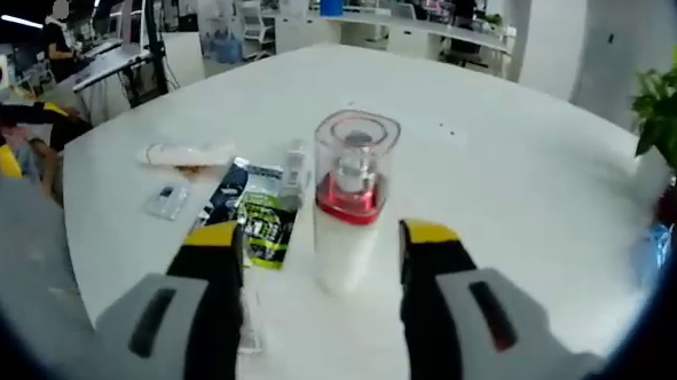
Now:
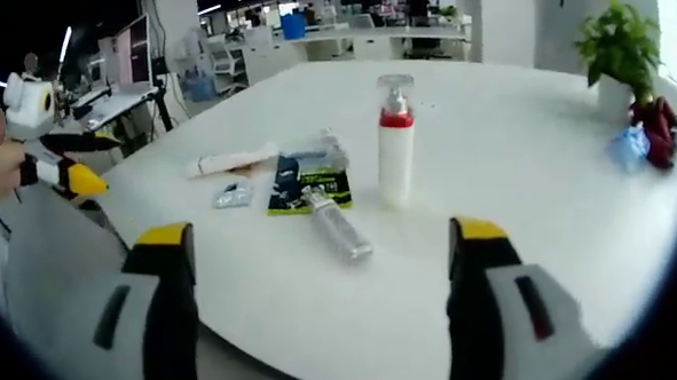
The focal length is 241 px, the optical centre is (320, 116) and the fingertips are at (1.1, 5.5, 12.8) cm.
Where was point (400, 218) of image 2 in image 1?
[337, 306]
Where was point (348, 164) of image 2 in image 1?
[301, 206]
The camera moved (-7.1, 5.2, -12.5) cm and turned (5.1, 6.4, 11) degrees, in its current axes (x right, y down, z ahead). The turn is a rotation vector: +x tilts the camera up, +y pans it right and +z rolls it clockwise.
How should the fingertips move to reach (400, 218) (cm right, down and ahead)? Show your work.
In image 1: (337, 306)
Lens distortion: too large to triangulate
Depth by eye ≈ 26.9 cm
Right of the camera ≈ 9.9 cm
Down from the camera ≈ 12.7 cm
From the fingertips = (right, down, depth) - fingertips = (9.9, 12.7, 26.9) - (1.1, 5.5, 12.8) = (8.8, 7.2, 14.1) cm
Would the fingertips close on that exact spot? no
